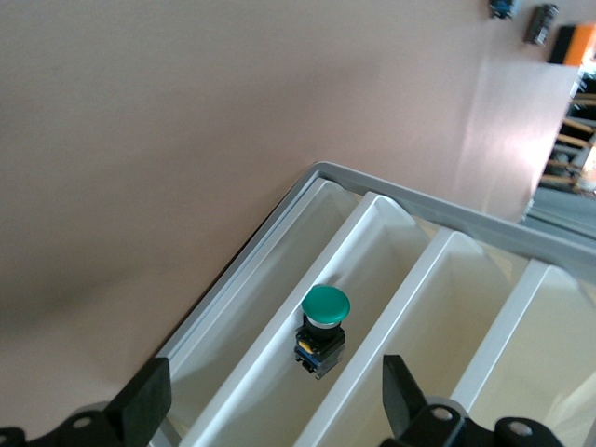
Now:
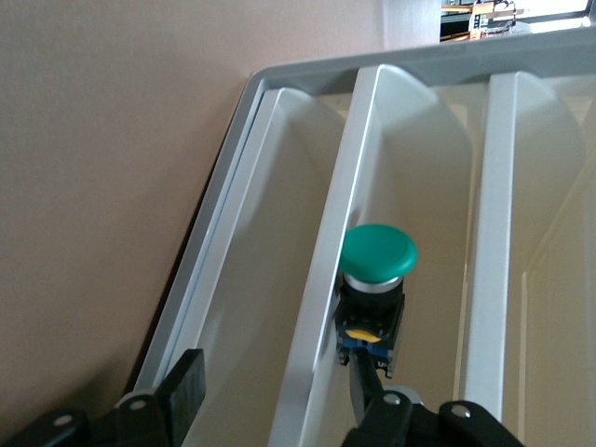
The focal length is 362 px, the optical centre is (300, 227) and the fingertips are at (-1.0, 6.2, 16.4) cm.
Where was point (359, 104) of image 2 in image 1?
[358, 212]
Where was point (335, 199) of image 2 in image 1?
[318, 264]
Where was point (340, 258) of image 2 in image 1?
[304, 298]
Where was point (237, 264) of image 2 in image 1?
[260, 276]
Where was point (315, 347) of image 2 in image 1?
[270, 338]
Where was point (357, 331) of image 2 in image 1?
[303, 344]
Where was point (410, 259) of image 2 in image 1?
[341, 316]
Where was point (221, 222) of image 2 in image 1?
[260, 249]
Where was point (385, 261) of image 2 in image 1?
[324, 311]
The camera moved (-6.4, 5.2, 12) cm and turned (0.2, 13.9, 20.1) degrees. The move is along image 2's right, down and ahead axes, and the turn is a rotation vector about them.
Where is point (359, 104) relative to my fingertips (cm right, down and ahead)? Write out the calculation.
Same point in image 1: (358, 212)
Lens distortion: small
Without the rotation = (358, 212) rotated by (-0.2, -13.9, -20.1) degrees = (263, 210)
Shift in y = 210 - 104 = 106 px
Pixels from centre = 210 - 227 = -17 px
Depth = (focal length * move down - pixels from centre * move ahead) / shift = (362 * 5.2 - (-17) * 12) / 106 = (1882.4 - (-204)) / 106 = 2086.4 / 106 = 19.7 cm
Right of the camera = (x - centre x) * depth / focal length = (359 - 300) * 19.7 / 362 = 3.2 cm
Down from the camera = (y - centre y) * depth / focal length = (104 - 227) * 19.7 / 362 = -6.7 cm
Offset = (right, down, depth) - fingertips = (3.2, -6.7, 19.7) - (-1.0, 6.2, 16.4) = (4.2, -12.9, 3.3) cm
Between the fingers? no
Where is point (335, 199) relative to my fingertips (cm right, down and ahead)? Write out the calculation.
Same point in image 1: (318, 264)
Lens distortion: small
Without the rotation = (318, 264) rotated by (-0.2, -13.9, -20.1) degrees = (243, 273)
Shift in x = 243 - 335 = -92 px
Pixels from centre = 243 - 300 = -57 px
Depth = (focal length * move right - pixels from centre * move ahead) / shift = (362 * (-6.4) - (-57) * 12) / (-92) = (-2316.8 - (-684)) / (-92) = -1632.8 / (-92) = 17.7 cm
Right of the camera = (x - centre x) * depth / focal length = (335 - 300) * 17.7 / 362 = 1.7 cm
Down from the camera = (y - centre y) * depth / focal length = (199 - 227) * 17.7 / 362 = -1.4 cm
Offset = (right, down, depth) - fingertips = (1.7, -1.4, 17.7) - (-1.0, 6.2, 16.4) = (2.7, -7.6, 1.3) cm
Between the fingers? no
